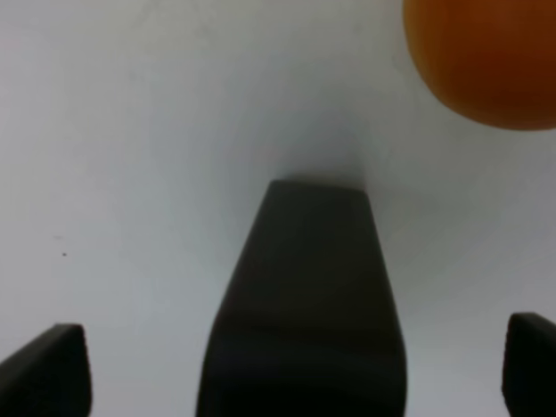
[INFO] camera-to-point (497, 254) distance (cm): 18.9
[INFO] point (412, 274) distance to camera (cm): 19.3
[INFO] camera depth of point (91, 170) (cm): 18.6
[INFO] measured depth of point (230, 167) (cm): 18.4
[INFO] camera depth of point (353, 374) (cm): 8.9
